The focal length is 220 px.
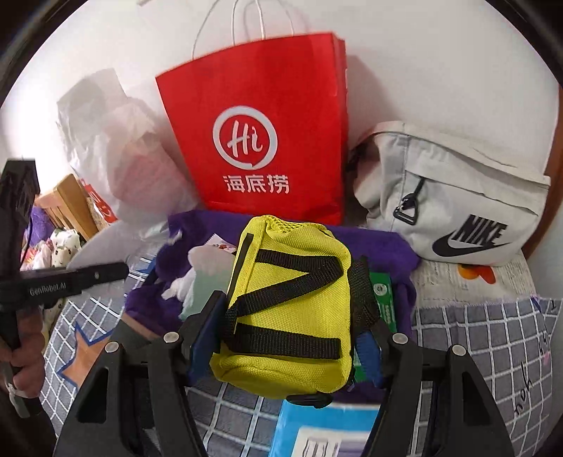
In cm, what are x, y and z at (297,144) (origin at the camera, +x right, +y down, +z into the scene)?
(1.3, -10.6, 22.8)

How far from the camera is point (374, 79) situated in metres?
0.24

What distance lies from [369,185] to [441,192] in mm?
99

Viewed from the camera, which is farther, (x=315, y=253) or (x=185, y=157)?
(x=185, y=157)

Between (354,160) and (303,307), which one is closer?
(303,307)

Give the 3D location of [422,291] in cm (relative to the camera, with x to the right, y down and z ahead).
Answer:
(18.1, 6.9, 24.0)

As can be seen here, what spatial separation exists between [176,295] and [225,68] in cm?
28.8

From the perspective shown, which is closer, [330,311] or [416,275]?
[330,311]

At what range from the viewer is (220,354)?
0.09 metres

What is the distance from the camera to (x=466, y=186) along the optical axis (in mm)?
186

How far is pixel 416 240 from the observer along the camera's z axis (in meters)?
0.25

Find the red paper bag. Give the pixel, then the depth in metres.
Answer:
[260, 134], 0.227 metres

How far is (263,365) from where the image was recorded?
0.08 m

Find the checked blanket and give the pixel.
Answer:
[486,338]

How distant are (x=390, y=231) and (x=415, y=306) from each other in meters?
0.10

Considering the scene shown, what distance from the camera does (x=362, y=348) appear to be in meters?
0.08

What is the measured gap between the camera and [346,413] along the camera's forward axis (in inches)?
4.70

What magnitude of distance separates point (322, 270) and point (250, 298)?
0.04 meters

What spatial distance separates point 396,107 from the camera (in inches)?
10.08
